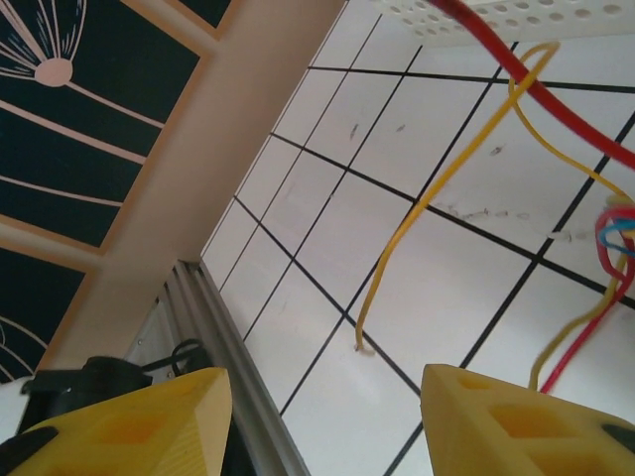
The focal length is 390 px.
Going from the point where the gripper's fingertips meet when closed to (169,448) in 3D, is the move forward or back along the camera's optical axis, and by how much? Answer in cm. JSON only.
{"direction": "back", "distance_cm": 3.3}

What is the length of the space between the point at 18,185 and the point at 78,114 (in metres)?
0.119

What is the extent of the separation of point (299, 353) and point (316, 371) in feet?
0.087

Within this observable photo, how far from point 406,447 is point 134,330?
540mm

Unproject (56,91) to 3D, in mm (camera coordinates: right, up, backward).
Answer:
(-319, 183, -473)

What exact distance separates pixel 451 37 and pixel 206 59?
0.355 m

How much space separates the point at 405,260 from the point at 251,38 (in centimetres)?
43.2

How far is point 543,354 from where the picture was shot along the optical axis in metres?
0.188

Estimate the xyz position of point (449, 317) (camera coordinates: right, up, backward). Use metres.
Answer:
(0.079, -0.045, -0.233)

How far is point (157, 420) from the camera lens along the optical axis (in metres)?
0.069

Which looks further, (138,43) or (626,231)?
(138,43)

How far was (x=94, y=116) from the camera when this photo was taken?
50.0 cm

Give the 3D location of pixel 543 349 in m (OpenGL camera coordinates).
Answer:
(0.110, -0.052, -0.189)

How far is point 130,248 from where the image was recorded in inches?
22.93

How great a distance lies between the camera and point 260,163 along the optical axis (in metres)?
0.521

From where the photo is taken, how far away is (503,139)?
0.251 m

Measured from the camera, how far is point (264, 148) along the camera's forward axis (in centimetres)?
53.2

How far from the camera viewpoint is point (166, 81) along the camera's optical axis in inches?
20.52

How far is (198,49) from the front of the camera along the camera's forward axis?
1.720ft

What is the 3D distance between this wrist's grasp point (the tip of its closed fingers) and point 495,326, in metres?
0.151

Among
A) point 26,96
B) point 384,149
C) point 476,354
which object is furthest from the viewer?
point 26,96

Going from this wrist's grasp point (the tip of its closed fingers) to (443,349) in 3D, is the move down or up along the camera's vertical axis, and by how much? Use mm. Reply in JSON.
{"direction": "down", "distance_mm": 28}

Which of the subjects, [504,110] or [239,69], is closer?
[504,110]

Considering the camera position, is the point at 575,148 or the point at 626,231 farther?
the point at 575,148

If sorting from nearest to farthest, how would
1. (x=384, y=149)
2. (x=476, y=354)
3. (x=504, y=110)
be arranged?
1. (x=476, y=354)
2. (x=504, y=110)
3. (x=384, y=149)

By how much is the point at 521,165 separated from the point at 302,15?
0.454 metres

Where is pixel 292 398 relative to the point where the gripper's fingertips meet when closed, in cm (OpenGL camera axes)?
(-2.2, -8.9, -21.5)
